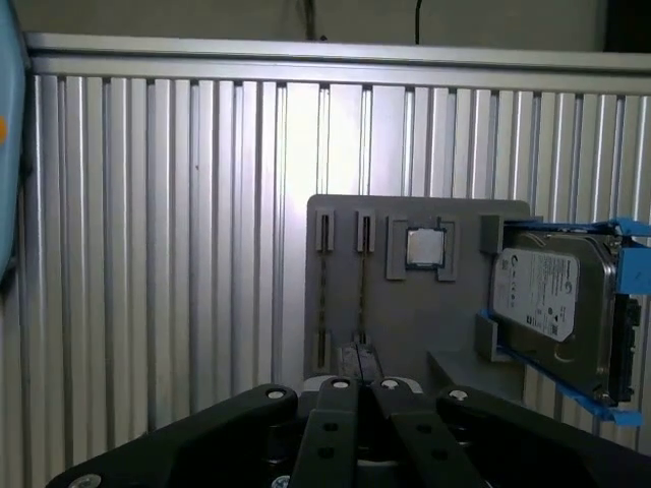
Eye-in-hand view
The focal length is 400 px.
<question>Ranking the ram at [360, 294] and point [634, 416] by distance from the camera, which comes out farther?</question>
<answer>The ram at [360, 294] sits farther back.</answer>
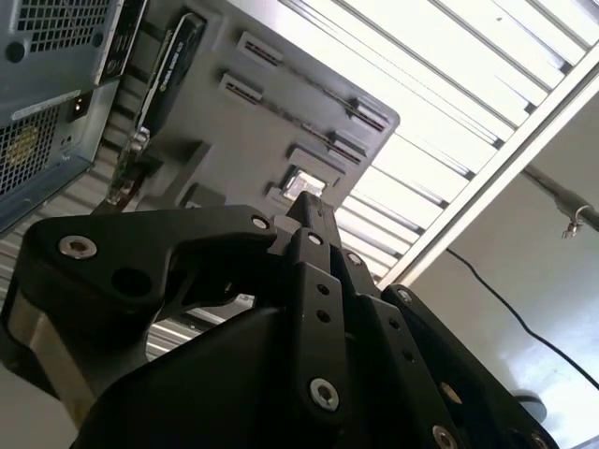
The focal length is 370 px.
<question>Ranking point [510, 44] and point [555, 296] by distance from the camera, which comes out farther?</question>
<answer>Point [555, 296] sits farther back.</answer>
